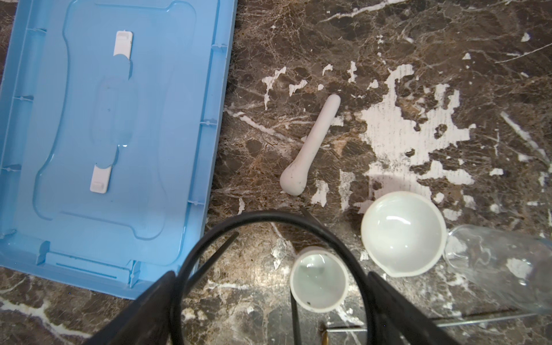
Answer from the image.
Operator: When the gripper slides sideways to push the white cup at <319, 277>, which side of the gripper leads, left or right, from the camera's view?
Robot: right
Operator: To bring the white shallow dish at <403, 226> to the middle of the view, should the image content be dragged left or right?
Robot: left
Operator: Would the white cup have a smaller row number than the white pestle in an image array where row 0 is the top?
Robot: no
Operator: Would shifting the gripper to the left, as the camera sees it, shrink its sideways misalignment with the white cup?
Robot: no
